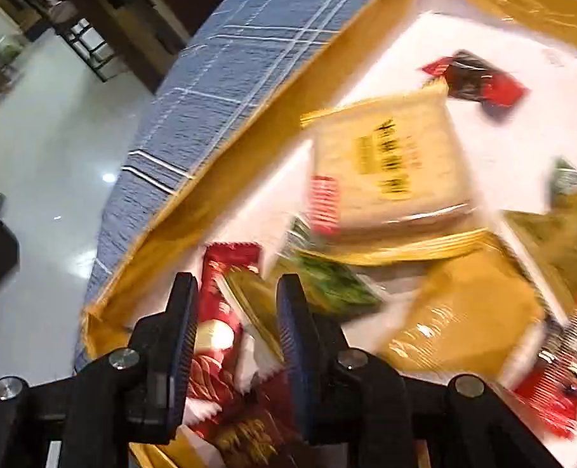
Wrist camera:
Give me the direct distance from the spot at (35, 140) to the pale square cake packet @ (392, 158).

That's roughly 267.6 centimeters.

Would the large golden packet @ (462, 313) be more than 9 centimeters from the camera in this shot? True or false?

true

What's the distance between the spot at (292, 353) and the large golden packet @ (462, 313)?

Best guess: 7.1 centimeters.

Which one's further back, the spot at (183, 46) or the spot at (35, 140)?

The spot at (35, 140) is the more distant one.

Find the depth of the spot at (291, 91).

I'd say 20.1 centimeters.

Along the viewing direction, how far away is the spot at (520, 48)?

Around 19.5 centimeters.

Tell me the distance from the viewpoint to the small dark red candy @ (475, 78).

Roughly 18.2 centimeters.

Determine whether the pale square cake packet @ (392, 158) or the spot at (381, 35) is closer to the camera.

The closer one is the pale square cake packet @ (392, 158).

